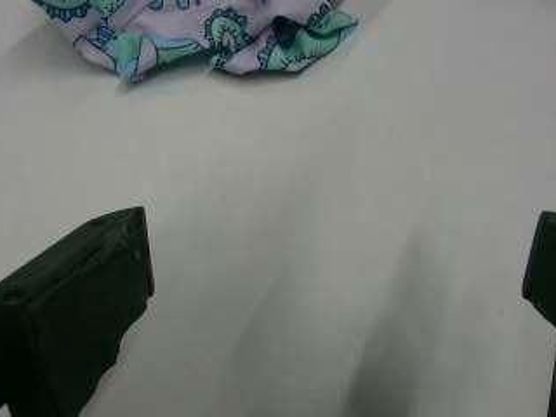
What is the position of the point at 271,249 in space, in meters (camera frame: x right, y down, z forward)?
(-0.002, 0.016, 0.147)

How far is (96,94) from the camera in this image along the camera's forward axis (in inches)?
7.34

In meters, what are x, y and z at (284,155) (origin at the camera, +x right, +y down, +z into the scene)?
(0.003, -0.024, 0.169)

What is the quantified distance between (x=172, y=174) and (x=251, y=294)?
0.207ft

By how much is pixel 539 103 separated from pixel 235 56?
0.16 metres

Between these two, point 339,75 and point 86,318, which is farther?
point 339,75

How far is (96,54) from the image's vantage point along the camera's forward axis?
18.5cm

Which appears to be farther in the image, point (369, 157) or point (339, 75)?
point (339, 75)

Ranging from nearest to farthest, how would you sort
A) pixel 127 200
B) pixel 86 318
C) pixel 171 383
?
pixel 86 318 < pixel 171 383 < pixel 127 200

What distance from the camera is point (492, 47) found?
0.677 ft

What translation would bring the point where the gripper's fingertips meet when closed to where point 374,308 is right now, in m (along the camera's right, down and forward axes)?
(0.018, 0.029, 0.023)

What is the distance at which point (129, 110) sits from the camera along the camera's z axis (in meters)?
0.18

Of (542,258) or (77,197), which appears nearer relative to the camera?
(542,258)

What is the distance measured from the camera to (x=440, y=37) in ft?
0.69

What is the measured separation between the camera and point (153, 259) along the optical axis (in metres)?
0.14

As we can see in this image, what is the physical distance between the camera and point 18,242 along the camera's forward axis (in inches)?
5.87

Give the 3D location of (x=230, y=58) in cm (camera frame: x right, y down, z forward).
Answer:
(-2.3, -7.4, 18.7)

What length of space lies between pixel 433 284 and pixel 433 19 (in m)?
0.16

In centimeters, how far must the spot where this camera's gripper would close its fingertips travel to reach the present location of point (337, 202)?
4.7

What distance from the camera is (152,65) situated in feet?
0.59

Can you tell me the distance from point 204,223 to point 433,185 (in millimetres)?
100

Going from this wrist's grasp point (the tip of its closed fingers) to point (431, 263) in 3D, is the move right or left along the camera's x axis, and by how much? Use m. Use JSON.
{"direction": "right", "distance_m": 0.043}

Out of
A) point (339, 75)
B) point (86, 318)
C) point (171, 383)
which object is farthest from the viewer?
point (339, 75)

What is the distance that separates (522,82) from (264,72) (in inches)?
5.42

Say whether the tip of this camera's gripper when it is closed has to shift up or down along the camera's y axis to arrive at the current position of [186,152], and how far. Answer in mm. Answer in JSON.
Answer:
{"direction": "up", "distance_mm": 33}

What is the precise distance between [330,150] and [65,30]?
134mm

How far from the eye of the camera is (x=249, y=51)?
0.613ft
